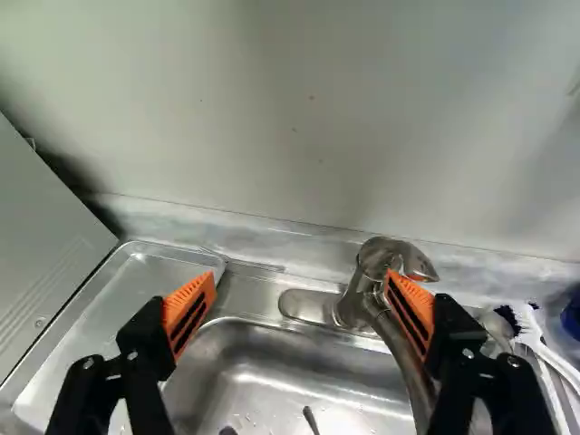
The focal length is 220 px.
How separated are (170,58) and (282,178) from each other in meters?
0.176

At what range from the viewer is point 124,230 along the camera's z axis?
436 millimetres

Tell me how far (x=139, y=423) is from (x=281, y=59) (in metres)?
0.267

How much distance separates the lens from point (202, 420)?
0.390 m

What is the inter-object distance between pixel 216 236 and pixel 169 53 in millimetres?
272

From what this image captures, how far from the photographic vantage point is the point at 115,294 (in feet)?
1.225

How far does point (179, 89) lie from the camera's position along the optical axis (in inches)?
9.43

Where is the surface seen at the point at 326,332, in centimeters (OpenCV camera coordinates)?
(4.5, 16.4, 33.2)

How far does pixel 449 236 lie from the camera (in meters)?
0.321

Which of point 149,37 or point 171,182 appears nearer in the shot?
point 149,37

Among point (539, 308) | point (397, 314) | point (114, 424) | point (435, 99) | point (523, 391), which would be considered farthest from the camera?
point (539, 308)

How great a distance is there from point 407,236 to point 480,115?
188mm

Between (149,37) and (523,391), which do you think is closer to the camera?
(523,391)

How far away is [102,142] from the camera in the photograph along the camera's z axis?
1.051 feet

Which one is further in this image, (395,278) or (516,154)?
(516,154)

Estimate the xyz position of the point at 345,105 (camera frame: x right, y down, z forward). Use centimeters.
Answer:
(5.0, -12.6, 22.0)

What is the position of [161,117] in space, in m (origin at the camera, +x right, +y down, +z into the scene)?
(-0.174, -0.140, 0.271)

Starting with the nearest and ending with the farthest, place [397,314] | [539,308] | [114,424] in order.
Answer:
1. [397,314]
2. [114,424]
3. [539,308]

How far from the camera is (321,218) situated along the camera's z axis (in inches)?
13.78

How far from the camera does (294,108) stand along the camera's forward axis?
0.763 ft

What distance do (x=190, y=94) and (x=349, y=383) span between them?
53.7 cm

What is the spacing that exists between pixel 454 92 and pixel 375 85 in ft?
0.234

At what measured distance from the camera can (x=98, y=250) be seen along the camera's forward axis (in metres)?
0.374
